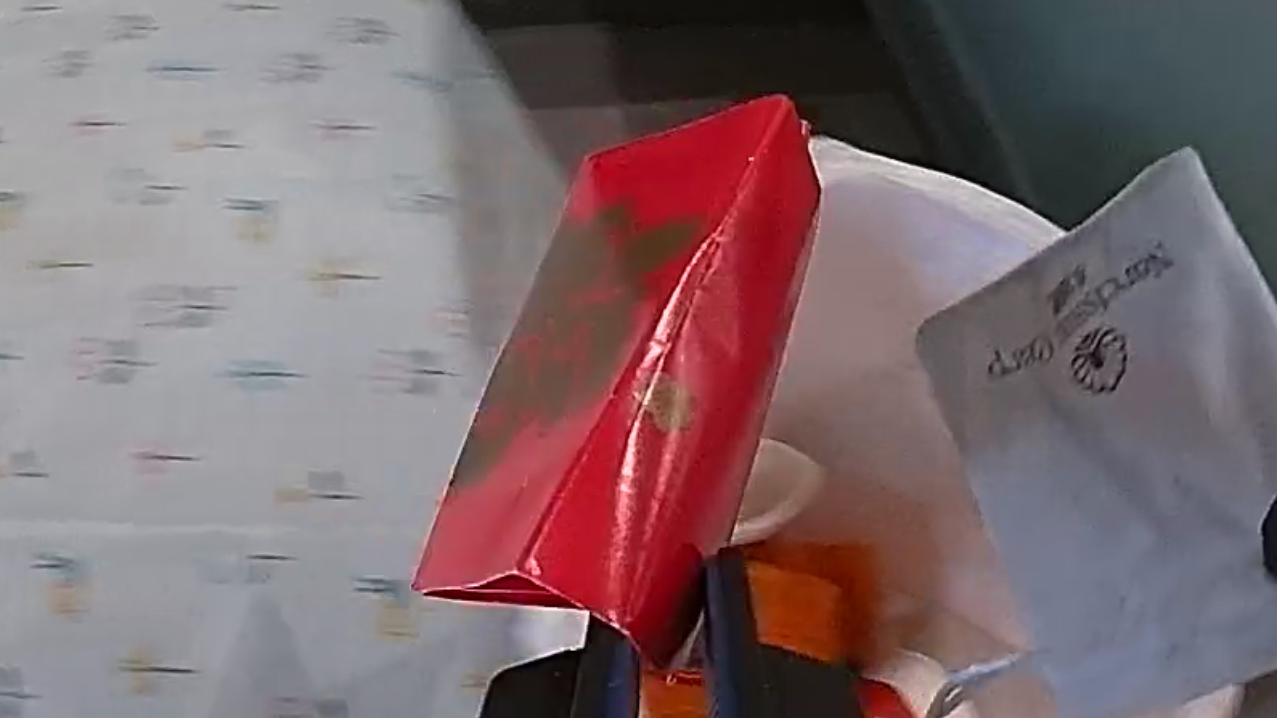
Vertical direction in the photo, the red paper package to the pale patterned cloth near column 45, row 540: down.
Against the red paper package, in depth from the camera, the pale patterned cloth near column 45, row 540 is farther.
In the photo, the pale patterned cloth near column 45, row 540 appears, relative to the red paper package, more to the left.
